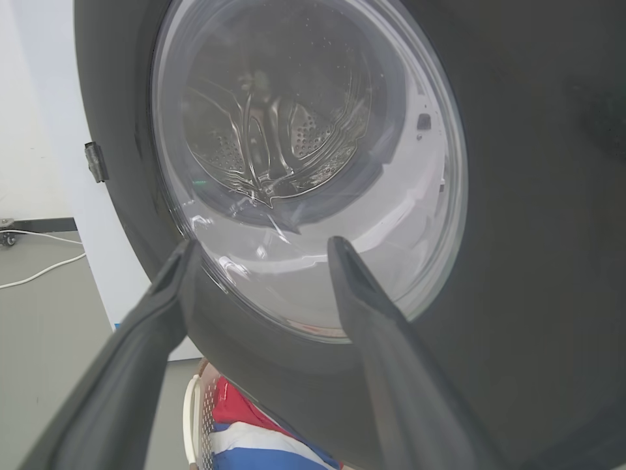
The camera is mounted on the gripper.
Along the camera's viewing axis, the surface at (65, 281) is 80.3 centimetres out.
Along the camera's viewing axis, the surface at (23, 209) is 92.0 centimetres out.
Along the camera's viewing axis, the surface at (83, 124) is 34.4 centimetres out.
Along the camera's viewing axis, the surface at (21, 329) is 65.9 centimetres out.
Along the camera's viewing axis, the surface at (118, 297) is 49.4 centimetres out.
Along the camera's viewing axis, the surface at (56, 269) is 83.9 centimetres out.
The segment joining the surface at (65, 281) and the surface at (83, 124) has a length of 66.5 centimetres.
